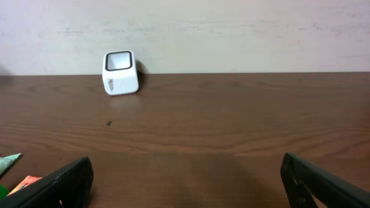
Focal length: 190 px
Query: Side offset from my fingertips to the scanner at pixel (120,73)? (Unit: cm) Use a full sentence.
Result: Compared with the fingertips, the scanner at pixel (120,73) sits off to the side by 16.2 cm to the left.
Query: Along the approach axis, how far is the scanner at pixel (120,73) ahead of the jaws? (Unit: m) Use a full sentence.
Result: The gripper's remaining advance to be level with the scanner at pixel (120,73) is 0.390 m.
